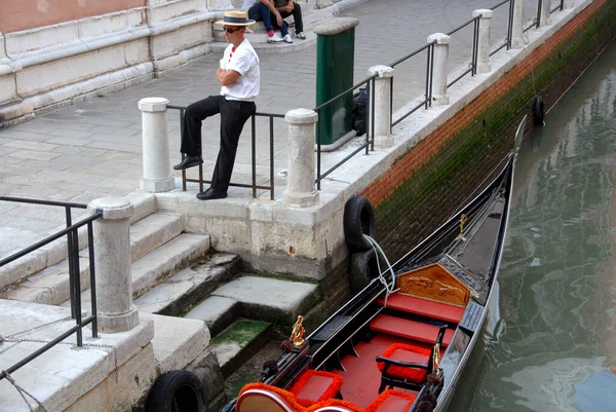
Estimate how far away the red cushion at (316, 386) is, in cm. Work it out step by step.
Edges: (291, 393), (342, 377)
Physical size ≈ 28.2 cm
Size in pixels = √((342 - 291)² + (393 - 377)²) = 53 px
Focal length ≈ 950 px
Distance from the camera = focal length · physical size / size in pixels = 950 · 28.2 / 53 = 505.5 cm
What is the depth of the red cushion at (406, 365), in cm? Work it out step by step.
Edges: (376, 358), (427, 371)
Physical size ≈ 31.2 cm
Size in pixels = √((427 - 376)² + (371 - 358)²) = 53 px
Distance from the camera = focal length · physical size / size in pixels = 950 · 31.2 / 53 = 559.2 cm
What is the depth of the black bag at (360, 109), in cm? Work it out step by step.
Edges: (361, 88), (358, 136)
Physical size ≈ 40.2 cm
Size in pixels = √((361 - 358)² + (136 - 88)²) = 48 px
Distance from the camera = focal length · physical size / size in pixels = 950 · 40.2 / 48 = 795.6 cm
